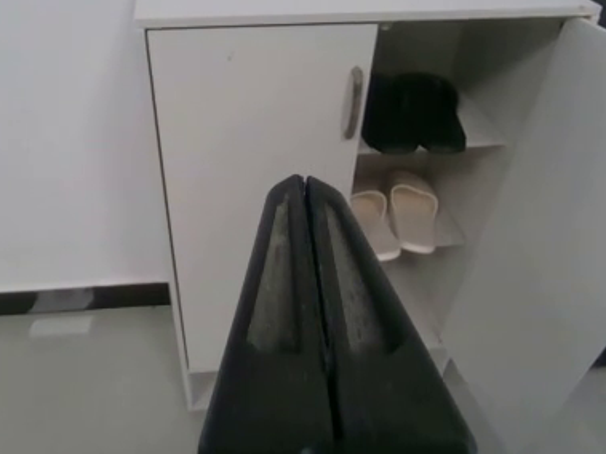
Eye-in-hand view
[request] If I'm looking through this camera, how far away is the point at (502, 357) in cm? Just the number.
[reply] 84.1
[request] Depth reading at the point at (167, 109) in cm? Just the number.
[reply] 57.8
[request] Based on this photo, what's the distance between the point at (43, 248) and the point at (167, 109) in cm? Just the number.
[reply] 58.7
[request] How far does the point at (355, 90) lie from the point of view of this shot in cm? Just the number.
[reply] 60.6
